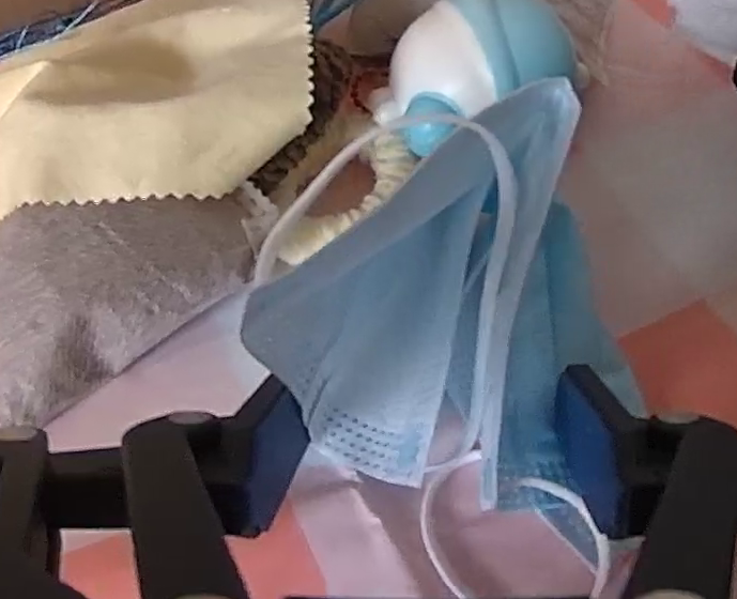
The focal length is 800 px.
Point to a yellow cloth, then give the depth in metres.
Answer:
[61, 127], 0.170 metres

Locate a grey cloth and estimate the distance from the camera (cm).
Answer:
(93, 320), 16.8 cm

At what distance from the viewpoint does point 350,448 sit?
0.494 ft

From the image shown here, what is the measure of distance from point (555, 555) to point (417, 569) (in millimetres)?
28

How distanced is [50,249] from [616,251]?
0.445 ft

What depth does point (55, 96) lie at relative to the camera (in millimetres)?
177

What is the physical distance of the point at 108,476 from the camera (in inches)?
3.82

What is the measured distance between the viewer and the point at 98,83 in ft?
0.611

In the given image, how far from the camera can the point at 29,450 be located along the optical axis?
0.304 feet

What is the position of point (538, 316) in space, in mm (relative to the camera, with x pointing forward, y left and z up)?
(143, -31, -3)

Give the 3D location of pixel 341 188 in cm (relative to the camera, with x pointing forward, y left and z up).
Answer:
(19.8, 0.7, 2.7)

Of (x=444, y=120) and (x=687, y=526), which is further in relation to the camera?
(x=444, y=120)

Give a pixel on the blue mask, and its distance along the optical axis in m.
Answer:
[446, 266], 0.141 m

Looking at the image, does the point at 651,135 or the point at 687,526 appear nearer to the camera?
the point at 687,526

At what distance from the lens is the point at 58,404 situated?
0.566ft

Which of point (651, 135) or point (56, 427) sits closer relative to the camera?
point (56, 427)

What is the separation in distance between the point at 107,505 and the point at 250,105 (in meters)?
0.101

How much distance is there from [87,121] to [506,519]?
0.125 metres

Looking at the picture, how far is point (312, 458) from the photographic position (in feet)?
0.533

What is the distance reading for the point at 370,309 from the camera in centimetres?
14.0
